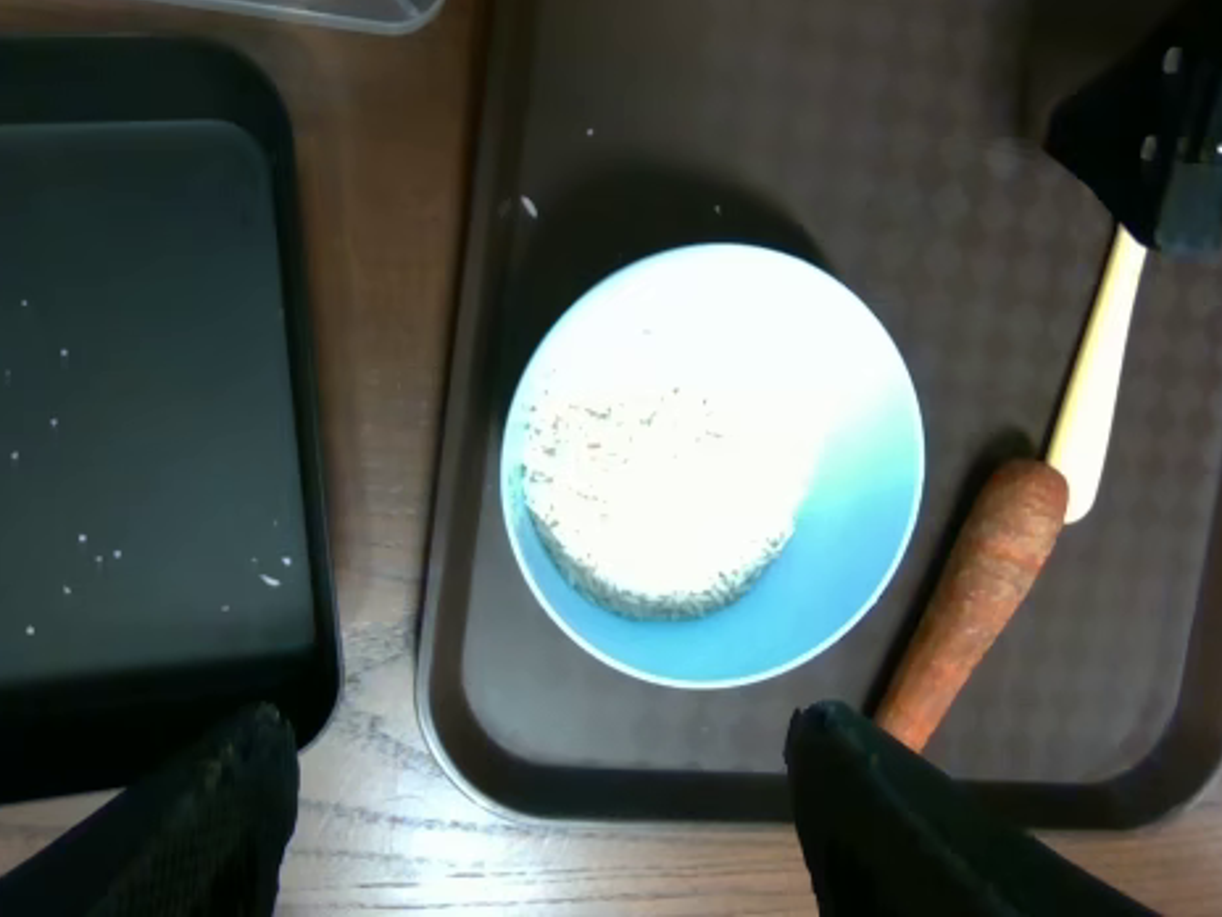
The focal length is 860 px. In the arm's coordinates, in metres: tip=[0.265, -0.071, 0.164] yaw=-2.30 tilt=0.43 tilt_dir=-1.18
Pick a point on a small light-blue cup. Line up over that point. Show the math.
Small light-blue cup: pixel (730, 649)
Where the gripper would land: (423, 512)
Gap right in the image ≈ 0.091 m
Gap up in the image ≈ -0.041 m
Image right, in the arm's axes = (cos(yaw), sin(yaw)) = (cos(-2.30), sin(-2.30)) = (-0.666, -0.746)
Image up, in the arm's axes = (-sin(yaw), cos(yaw)) = (0.746, -0.666)
Move = gap right × image right + gap up × image up = 0.091 × (-0.666, -0.746) + (-0.041) × (0.746, -0.666) = (-0.091, -0.041) m
Goal = tip + move = (0.265, -0.071) + (-0.091, -0.041) = (0.174, -0.112) m
Distance to move = √((-0.091)² + (-0.041)²) = 0.100 m
Already lined up (within 0.02 m)? 0.100 ≥ 0.02, so no
